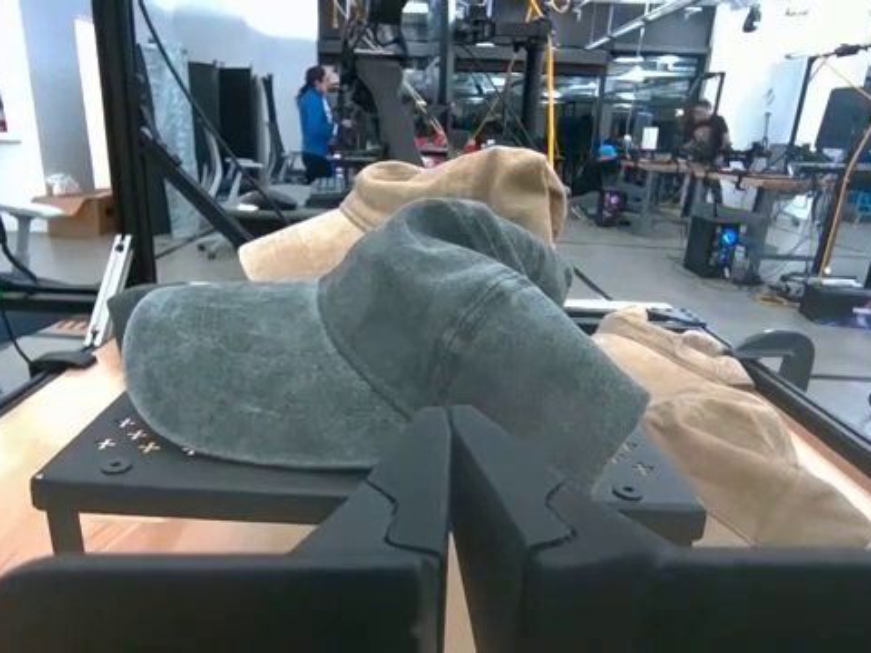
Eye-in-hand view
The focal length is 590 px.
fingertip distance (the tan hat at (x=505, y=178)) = 227 mm
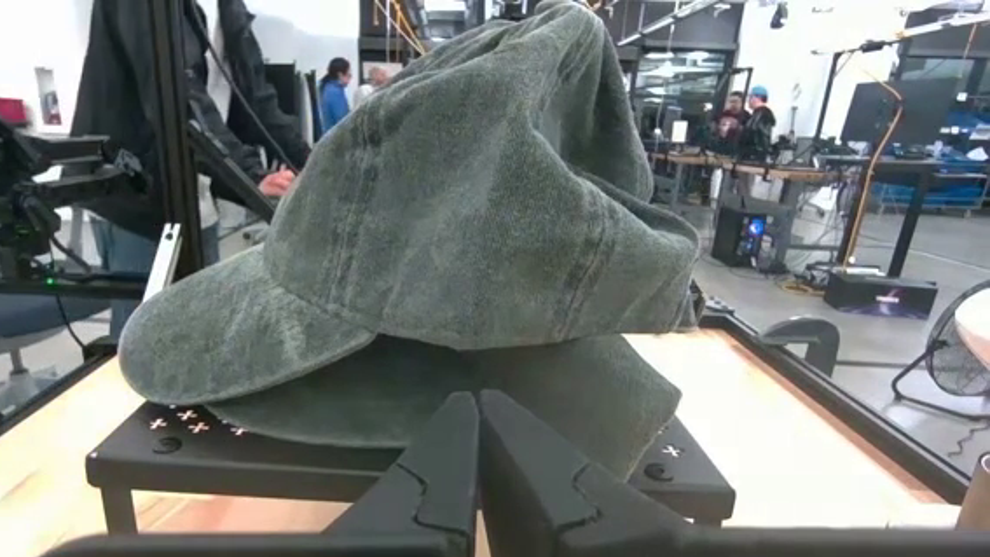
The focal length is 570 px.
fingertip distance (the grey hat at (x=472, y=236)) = 61 mm
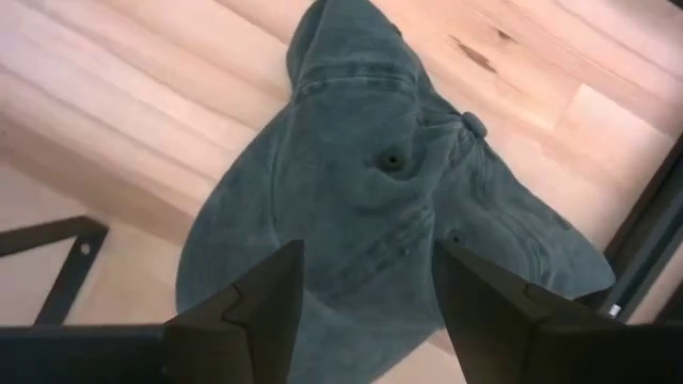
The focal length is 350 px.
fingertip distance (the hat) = 62 mm
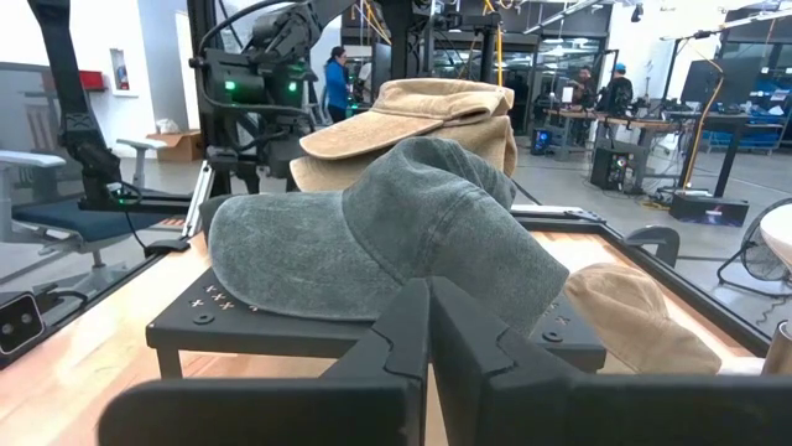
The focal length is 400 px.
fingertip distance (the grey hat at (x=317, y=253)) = 116 mm
